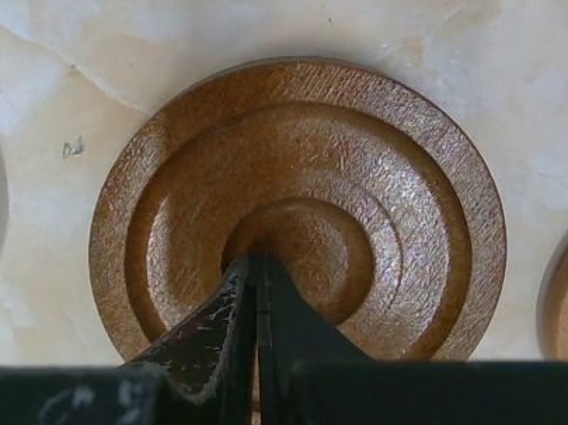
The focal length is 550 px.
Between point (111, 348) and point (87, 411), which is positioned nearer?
point (87, 411)

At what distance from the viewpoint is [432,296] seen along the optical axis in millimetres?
151

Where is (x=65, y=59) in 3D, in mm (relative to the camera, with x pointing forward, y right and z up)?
(134, -55, 38)

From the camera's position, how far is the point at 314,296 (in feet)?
0.502

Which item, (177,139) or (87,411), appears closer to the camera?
(87,411)

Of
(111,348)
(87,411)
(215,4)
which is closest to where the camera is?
(87,411)

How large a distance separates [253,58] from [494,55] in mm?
62

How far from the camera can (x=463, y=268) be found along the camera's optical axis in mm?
148

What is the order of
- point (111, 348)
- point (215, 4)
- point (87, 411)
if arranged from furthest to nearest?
point (111, 348) → point (215, 4) → point (87, 411)

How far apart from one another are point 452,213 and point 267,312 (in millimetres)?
66

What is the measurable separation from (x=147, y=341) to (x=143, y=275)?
19 mm

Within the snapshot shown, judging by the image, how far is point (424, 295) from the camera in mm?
151

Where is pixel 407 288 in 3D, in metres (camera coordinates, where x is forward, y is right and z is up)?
(0.151, 0.033, -0.020)

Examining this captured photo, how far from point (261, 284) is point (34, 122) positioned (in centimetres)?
7.4

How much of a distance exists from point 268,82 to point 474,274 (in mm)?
74

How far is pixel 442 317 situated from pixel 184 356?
0.094 m

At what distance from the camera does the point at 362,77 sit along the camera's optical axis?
13.0cm

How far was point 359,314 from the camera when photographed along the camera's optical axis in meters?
0.154

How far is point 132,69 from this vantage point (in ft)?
0.444

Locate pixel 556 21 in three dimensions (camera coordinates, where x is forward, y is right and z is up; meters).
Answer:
(0.137, 0.069, 0.048)

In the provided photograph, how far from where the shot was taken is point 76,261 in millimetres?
153

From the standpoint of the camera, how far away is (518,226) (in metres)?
0.156
